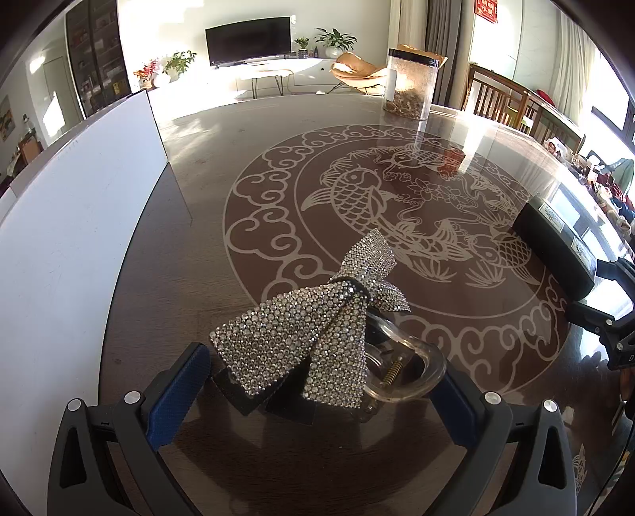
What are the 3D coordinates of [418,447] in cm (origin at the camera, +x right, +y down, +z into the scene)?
(5.2, 8.4, 8.8)

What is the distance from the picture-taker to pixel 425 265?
0.150m

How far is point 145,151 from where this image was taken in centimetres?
18.4

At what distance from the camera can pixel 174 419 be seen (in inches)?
2.67

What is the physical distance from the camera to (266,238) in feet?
0.534

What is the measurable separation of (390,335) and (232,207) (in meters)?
0.150

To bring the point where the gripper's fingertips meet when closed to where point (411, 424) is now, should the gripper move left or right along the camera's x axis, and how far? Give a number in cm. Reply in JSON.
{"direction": "right", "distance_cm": 4.9}

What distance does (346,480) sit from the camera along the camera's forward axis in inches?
3.21

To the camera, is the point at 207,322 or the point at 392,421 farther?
the point at 207,322

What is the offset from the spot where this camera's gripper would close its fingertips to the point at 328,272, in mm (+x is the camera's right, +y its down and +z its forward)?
(10, -36, 16)

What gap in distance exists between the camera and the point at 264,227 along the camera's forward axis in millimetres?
170

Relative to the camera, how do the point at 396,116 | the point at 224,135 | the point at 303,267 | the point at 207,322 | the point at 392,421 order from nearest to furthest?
1. the point at 392,421
2. the point at 207,322
3. the point at 303,267
4. the point at 224,135
5. the point at 396,116

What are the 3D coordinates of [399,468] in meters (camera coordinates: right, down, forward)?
(0.042, 0.091, 0.083)

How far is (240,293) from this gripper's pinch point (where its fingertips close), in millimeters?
48

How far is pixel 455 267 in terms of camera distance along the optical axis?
148 mm

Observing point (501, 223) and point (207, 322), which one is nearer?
point (207, 322)

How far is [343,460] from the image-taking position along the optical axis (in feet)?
0.288

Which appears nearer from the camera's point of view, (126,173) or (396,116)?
(126,173)

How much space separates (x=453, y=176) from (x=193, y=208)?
0.262 meters

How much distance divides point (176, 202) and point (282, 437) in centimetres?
20.4

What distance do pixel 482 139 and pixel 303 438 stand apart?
1.628ft

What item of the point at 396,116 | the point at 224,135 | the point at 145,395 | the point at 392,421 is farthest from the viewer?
the point at 396,116

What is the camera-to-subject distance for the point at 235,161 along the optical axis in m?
0.228

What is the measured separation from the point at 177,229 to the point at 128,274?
0.054m

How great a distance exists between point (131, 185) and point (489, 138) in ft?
1.844

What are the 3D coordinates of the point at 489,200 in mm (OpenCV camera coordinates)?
(186, -79, 198)

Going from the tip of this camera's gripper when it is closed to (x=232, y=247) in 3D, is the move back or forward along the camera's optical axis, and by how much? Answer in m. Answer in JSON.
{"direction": "forward", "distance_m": 0.028}
